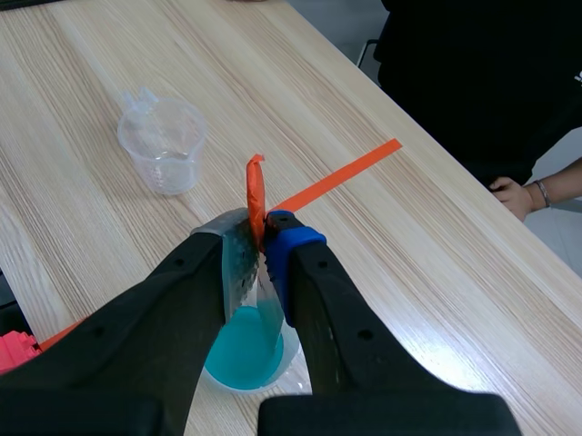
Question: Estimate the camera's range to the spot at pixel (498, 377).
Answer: Close to 41.9cm.

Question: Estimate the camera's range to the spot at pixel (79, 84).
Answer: Close to 50.1cm.

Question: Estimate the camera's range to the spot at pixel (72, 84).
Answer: Close to 49.9cm.

